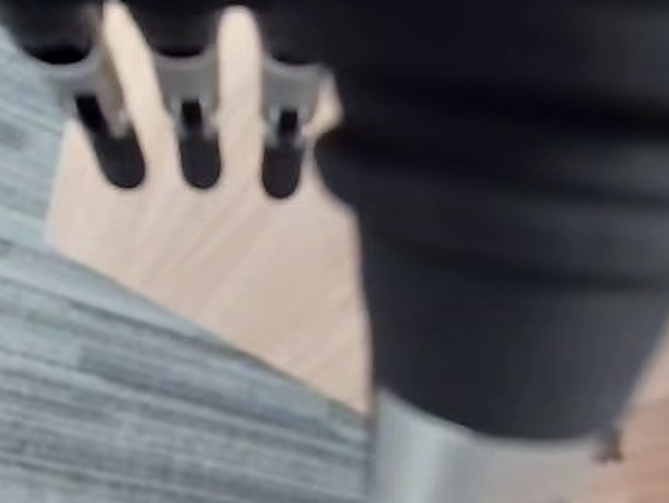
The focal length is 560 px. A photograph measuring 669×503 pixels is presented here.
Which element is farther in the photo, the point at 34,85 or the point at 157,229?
the point at 34,85

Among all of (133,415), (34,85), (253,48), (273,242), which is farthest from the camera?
(34,85)

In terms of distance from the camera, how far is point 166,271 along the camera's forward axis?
402 mm

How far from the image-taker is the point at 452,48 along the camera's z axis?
4.6cm

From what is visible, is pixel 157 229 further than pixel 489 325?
Yes

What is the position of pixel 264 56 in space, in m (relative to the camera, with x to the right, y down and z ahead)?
(-0.014, -0.038, 0.115)

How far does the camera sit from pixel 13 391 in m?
0.40

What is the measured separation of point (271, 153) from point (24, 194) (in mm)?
444

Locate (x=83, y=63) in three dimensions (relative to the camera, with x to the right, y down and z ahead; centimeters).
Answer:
(-4.7, -3.5, 10.5)

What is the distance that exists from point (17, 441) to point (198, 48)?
37.6 centimetres

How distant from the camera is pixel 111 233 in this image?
1.257 feet

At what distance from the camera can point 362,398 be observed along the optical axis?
1.549ft

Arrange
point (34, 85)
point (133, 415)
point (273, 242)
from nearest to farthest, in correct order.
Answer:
point (273, 242)
point (133, 415)
point (34, 85)

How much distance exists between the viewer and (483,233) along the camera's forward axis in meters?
0.05

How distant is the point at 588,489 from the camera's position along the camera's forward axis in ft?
1.80

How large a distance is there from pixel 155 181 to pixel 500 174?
318 mm

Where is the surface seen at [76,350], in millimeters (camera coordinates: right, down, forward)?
(-215, 80, 438)

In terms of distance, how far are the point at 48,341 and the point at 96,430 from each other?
8.4 centimetres

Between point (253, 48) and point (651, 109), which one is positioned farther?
point (253, 48)

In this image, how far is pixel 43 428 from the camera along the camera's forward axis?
39.2 centimetres

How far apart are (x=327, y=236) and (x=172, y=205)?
0.10 m

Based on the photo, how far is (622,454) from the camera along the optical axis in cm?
48.2
